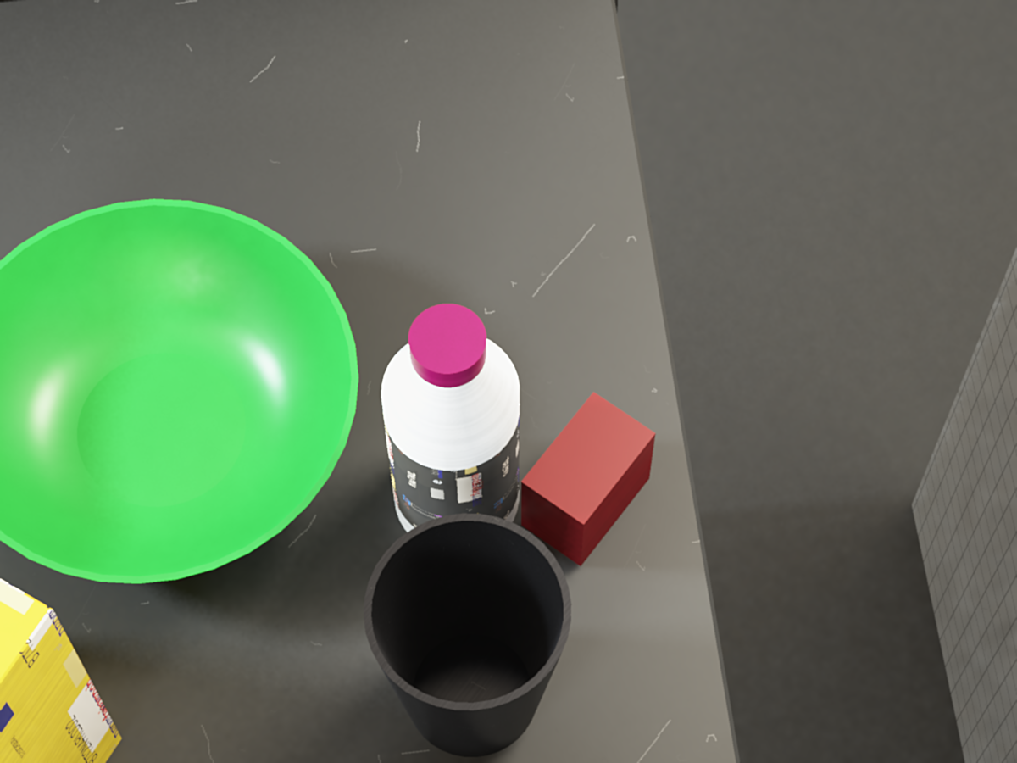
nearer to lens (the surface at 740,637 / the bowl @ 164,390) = bowl @ 164,390
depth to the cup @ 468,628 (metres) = 0.996
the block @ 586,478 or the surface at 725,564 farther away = surface at 725,564
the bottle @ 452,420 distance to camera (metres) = 0.910
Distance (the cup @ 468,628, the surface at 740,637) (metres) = 0.935
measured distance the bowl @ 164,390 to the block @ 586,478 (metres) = 0.204
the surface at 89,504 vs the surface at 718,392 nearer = surface at 89,504
